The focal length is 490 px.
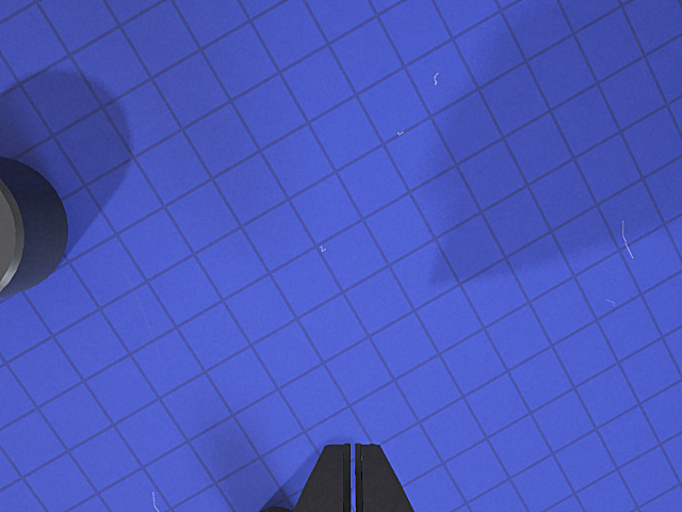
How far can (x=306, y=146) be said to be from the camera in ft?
0.505

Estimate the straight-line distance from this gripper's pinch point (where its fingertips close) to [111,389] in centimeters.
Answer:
8.5

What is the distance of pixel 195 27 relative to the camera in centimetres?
14.8

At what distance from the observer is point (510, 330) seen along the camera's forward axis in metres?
0.165

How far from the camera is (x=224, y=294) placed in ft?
0.517

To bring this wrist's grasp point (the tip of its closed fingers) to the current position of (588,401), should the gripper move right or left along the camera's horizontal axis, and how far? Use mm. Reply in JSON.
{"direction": "right", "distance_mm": 82}

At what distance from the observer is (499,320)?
164mm

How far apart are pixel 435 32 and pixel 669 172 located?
8.9 centimetres

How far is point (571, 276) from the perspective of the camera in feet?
0.537

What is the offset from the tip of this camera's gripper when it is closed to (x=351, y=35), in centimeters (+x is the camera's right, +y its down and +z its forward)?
(0.0, -11.6, 2.7)

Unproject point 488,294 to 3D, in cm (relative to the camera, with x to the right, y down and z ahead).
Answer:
(4.9, 1.3, 16.3)

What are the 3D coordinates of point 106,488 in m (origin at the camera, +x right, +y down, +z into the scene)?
(-0.077, 0.076, 0.163)

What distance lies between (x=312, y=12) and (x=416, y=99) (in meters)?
0.041

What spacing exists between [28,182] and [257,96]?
0.227 feet

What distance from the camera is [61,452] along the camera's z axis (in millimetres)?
161

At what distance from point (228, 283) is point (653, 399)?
0.492 feet

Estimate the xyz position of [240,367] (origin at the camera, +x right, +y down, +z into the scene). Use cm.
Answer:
(-3.3, 3.6, 16.1)

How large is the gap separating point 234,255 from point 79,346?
0.057m

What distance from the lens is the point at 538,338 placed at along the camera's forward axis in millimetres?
166

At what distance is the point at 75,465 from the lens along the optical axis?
16.1 centimetres

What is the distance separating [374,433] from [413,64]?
120mm
